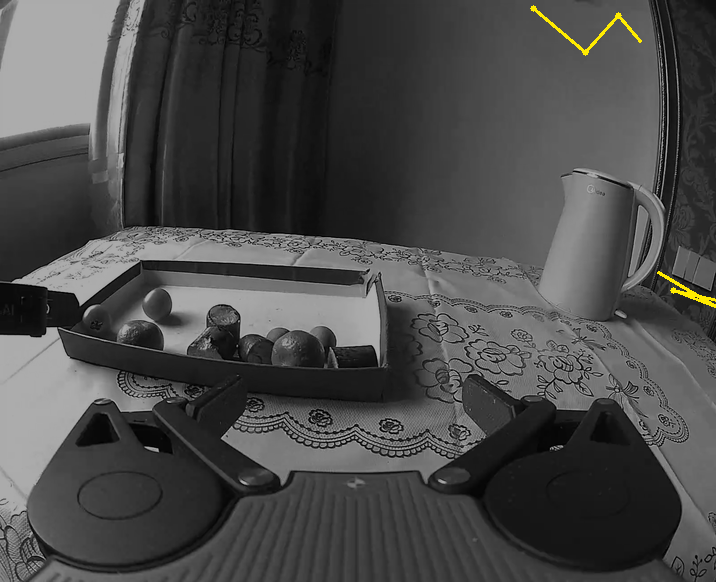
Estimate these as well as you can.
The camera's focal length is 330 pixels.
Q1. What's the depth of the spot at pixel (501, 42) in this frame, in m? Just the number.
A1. 0.832

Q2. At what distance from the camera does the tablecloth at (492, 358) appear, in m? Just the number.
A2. 0.322

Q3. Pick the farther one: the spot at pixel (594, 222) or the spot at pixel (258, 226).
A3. spot at pixel (258, 226)

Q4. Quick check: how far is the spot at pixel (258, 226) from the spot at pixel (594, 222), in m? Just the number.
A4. 0.974

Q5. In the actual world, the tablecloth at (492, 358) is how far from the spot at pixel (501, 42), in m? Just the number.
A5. 1.145

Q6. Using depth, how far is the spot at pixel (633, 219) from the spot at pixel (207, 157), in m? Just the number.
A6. 1.005

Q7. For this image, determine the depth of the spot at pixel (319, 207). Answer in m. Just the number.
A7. 1.373

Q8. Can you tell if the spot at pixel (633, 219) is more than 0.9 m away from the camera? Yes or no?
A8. No

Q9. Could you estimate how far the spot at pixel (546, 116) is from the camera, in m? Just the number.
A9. 0.837

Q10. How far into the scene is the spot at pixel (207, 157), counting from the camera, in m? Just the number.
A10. 0.829

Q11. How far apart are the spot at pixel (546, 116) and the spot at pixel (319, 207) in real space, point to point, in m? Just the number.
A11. 0.961

